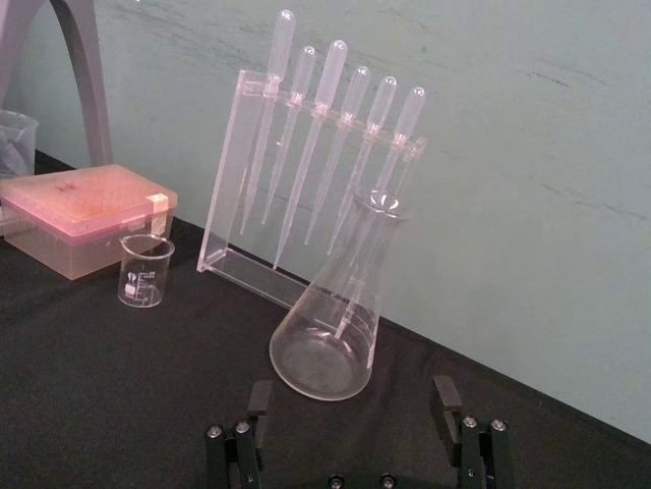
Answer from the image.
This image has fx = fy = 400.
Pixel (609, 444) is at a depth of 37 cm.
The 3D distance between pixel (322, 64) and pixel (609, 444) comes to 59 cm.
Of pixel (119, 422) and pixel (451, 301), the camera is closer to pixel (119, 422).
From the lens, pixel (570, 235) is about 58 cm away.
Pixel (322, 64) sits 62 cm from the camera.
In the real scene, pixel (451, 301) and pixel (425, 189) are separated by 19 cm, point to point.
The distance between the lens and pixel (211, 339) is 32 cm.
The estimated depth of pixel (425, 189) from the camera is 62 cm.
